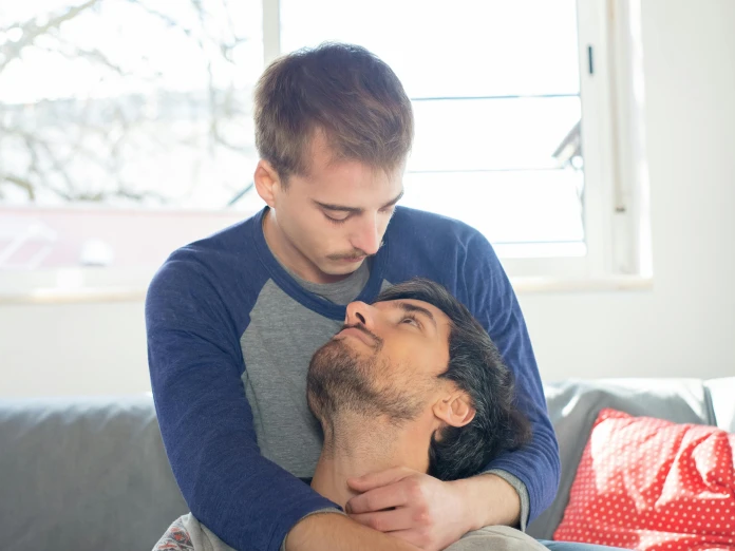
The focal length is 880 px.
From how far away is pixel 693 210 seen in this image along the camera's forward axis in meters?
3.03

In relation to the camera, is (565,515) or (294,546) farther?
(565,515)

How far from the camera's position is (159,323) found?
4.94ft

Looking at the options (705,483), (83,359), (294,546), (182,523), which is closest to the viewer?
(294,546)

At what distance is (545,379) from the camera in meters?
3.00

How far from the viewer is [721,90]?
3059 mm

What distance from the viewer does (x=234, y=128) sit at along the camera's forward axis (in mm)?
3281

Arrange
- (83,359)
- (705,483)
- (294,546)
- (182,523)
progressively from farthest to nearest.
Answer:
(83,359), (705,483), (182,523), (294,546)

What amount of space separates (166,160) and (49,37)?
2.08 feet

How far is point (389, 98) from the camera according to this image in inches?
57.4

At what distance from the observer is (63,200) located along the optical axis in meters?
3.24

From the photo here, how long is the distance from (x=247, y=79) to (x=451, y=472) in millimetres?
2187

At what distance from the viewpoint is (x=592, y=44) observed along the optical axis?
130 inches

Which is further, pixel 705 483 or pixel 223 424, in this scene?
pixel 705 483

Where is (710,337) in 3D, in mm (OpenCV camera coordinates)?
(1171, 211, 3006)

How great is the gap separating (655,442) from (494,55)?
5.33 ft

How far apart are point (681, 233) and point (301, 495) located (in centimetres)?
219

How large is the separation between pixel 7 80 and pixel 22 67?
0.24ft

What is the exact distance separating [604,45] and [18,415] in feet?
7.86

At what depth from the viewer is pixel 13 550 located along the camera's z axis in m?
2.37

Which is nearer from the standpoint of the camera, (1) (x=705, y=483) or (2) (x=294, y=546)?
(2) (x=294, y=546)

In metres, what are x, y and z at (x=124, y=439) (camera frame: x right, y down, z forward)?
(-0.69, 0.47, 2.49)

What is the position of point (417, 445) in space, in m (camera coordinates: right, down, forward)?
(0.08, 0.28, 1.46)
